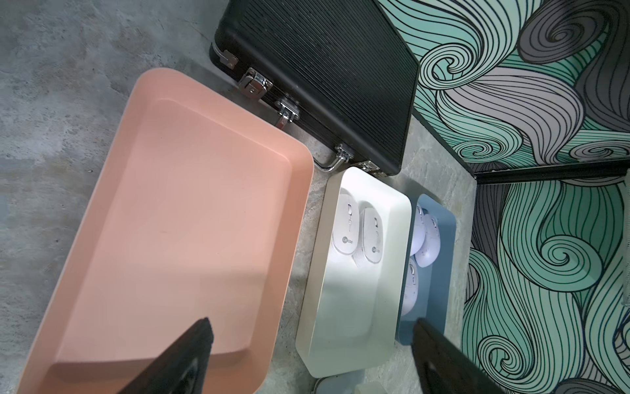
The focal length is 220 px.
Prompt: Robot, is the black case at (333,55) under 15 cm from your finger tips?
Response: No.

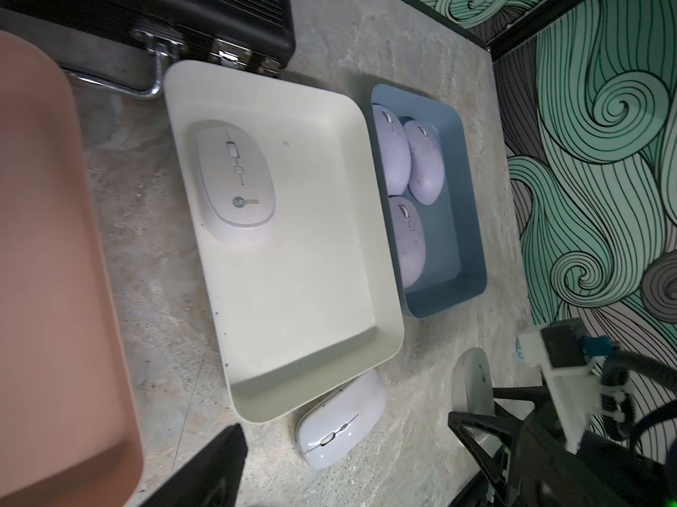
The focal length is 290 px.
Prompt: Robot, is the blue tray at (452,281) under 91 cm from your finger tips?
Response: Yes.

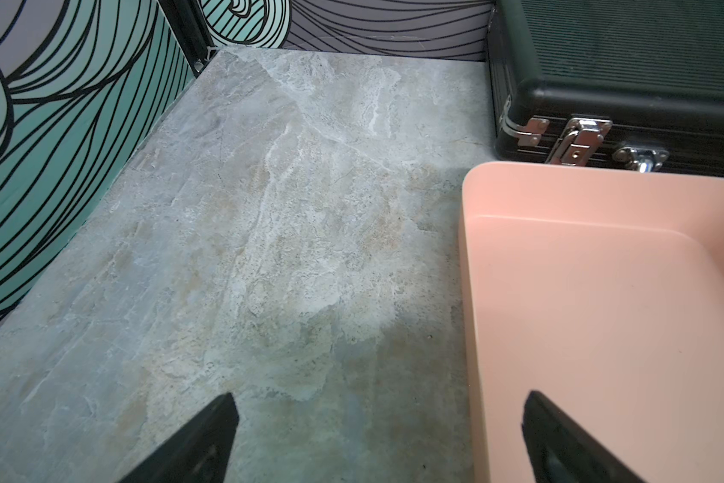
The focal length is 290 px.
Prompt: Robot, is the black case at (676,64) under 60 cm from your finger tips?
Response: Yes.

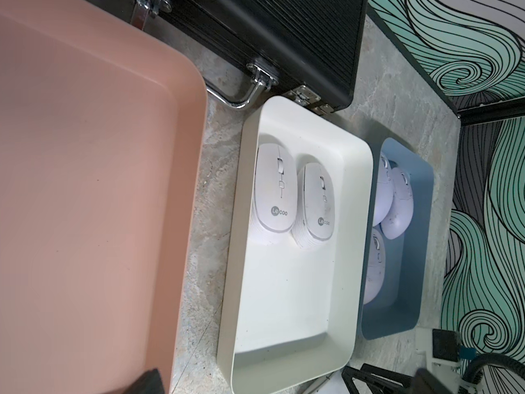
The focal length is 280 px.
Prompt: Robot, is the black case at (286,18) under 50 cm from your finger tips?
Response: Yes.

